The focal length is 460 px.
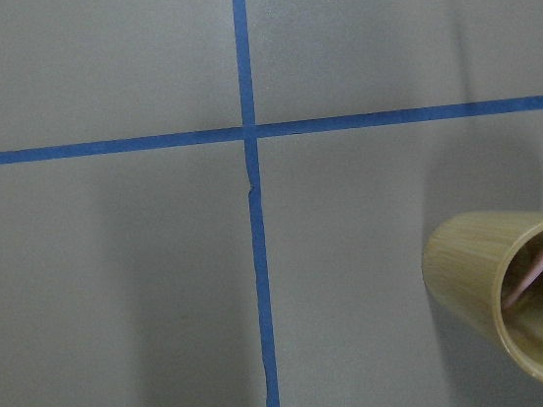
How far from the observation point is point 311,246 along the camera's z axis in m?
0.35

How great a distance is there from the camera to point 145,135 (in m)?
0.36

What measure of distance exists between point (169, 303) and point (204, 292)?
3.0cm

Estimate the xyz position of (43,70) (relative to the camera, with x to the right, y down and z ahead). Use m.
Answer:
(-0.183, -0.107, 0.363)

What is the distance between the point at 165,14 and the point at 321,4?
123 mm

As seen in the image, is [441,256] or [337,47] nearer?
[441,256]

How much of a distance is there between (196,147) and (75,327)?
17.5 cm

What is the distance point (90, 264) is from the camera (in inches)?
14.32

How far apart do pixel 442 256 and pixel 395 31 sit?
0.567ft

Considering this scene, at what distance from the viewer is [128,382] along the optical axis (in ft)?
1.19

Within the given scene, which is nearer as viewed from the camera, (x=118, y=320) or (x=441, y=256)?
(x=441, y=256)

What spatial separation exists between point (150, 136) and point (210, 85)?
62 millimetres

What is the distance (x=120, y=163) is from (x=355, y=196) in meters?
0.19

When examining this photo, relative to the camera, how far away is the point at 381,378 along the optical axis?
35.0 cm

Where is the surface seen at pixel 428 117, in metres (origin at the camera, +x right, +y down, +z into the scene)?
(0.118, -0.065, 0.344)

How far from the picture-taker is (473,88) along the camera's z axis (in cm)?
34.2

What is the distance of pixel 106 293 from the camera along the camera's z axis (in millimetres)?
363

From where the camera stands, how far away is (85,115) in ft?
1.19

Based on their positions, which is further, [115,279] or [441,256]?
[115,279]

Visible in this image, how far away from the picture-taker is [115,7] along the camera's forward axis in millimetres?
358

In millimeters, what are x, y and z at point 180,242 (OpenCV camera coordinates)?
(-71, 31, 359)
